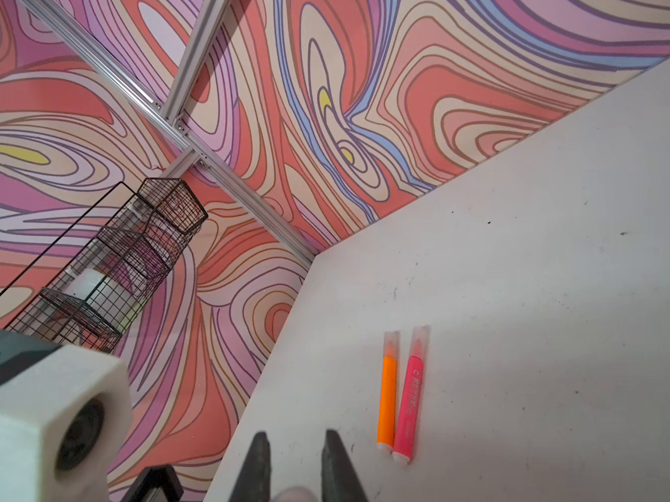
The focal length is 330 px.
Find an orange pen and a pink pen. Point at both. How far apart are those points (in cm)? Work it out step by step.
Orange pen: at (391, 338), depth ≈ 41.4 cm
Pink pen: at (421, 331), depth ≈ 38.7 cm
Offset in the image plane ≈ 3.0 cm
Depth offset = 41.4 - 38.7 = 2.7 cm
Distance = sqrt(offset in the image plane^2 + depth offset^2) = sqrt(3.0^2 + 2.7^2) = 4.0 cm
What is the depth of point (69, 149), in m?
0.654
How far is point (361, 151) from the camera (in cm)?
61.5
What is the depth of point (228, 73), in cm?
62.0
